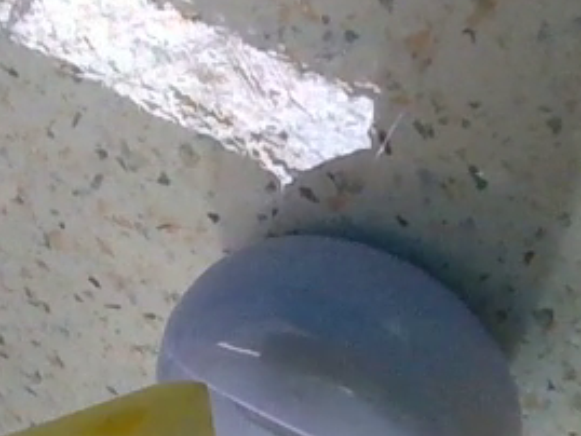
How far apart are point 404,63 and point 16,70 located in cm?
5.9

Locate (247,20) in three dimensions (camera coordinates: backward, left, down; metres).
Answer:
(-0.102, 0.005, -0.024)

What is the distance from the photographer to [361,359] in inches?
3.84

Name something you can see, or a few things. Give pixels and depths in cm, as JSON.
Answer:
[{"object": "case", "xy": [340, 402], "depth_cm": 10.0}]

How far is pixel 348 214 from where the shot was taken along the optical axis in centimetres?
11.2

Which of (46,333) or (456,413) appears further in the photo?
(46,333)

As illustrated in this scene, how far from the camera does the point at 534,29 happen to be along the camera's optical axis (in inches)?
3.41

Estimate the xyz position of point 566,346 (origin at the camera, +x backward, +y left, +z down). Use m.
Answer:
(-0.108, -0.035, 0.016)

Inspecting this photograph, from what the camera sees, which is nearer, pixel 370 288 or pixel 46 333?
pixel 370 288

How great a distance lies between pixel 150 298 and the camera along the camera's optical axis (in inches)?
5.45

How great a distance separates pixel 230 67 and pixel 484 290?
0.141 feet

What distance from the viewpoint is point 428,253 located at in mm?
109

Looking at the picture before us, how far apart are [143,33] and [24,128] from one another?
0.099 feet

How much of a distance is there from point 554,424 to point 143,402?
0.190 ft

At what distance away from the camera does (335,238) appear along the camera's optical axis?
0.376 feet

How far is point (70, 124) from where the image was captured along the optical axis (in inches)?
4.93

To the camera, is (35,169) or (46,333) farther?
(46,333)

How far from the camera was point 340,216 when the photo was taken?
11.2cm
